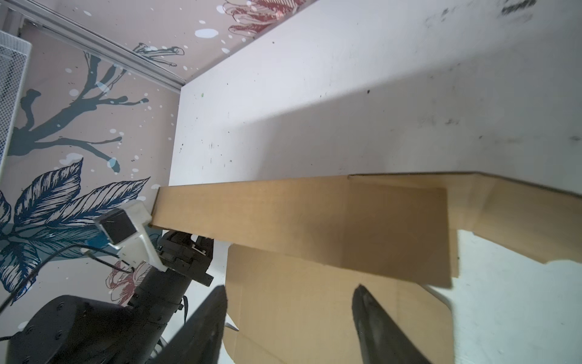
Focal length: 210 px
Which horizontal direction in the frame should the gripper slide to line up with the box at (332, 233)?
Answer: right
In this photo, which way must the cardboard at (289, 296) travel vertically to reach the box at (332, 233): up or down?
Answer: up
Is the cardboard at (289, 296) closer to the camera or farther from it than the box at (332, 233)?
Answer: farther
